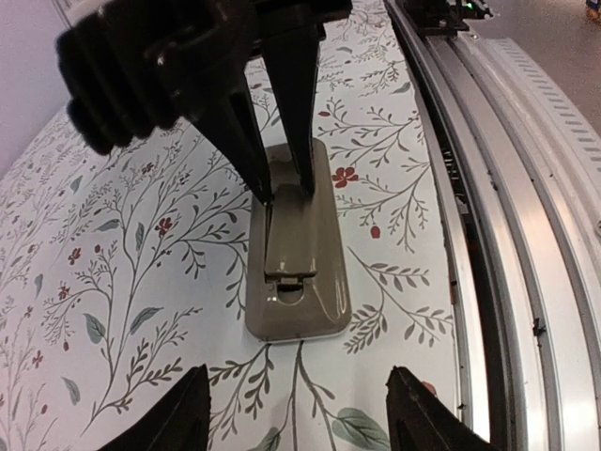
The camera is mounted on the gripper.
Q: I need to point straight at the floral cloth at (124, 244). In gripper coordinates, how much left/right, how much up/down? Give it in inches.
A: left by 5.2 inches, then down by 0.9 inches
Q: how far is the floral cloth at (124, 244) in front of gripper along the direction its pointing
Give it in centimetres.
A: 12.6 centimetres
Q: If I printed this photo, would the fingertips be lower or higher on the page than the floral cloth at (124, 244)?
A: lower
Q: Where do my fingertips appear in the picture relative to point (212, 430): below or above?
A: above
